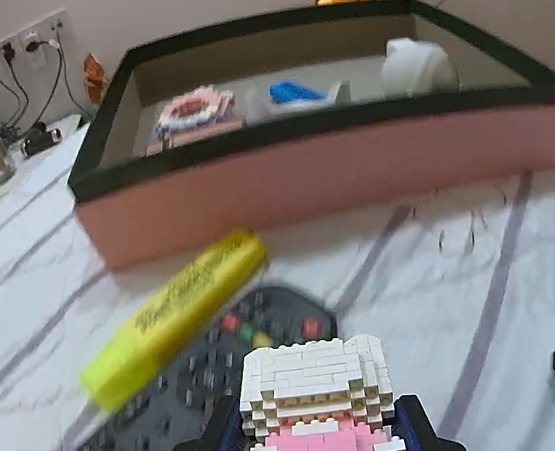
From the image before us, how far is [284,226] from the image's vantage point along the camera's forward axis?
0.22 meters

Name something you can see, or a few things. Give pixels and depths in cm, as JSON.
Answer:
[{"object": "pink box", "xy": [325, 171], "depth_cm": 20.3}, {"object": "black remote control", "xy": [189, 396], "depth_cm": 13.8}, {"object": "yellow highlighter", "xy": [179, 314], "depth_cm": 16.7}]

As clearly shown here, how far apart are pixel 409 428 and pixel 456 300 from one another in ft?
0.30

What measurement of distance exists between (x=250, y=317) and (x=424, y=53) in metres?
0.16

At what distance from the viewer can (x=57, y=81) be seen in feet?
3.71

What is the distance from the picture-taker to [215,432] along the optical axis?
8.9 centimetres

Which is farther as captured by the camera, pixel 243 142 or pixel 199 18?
pixel 199 18

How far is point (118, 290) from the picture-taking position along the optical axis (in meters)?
0.20

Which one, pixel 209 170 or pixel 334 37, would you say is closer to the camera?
pixel 209 170

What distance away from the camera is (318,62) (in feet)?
1.24

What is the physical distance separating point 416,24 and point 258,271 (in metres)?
0.32

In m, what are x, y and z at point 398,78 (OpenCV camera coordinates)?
(0.060, -0.078, 0.201)

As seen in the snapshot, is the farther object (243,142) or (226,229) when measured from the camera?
(226,229)

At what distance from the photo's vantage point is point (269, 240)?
210 mm

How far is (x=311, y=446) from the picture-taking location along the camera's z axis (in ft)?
0.28

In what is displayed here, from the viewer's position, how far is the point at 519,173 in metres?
0.22

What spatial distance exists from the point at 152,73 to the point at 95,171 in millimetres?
218

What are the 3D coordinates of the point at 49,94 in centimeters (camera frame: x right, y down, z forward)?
(-71.4, -43.9, 114.2)
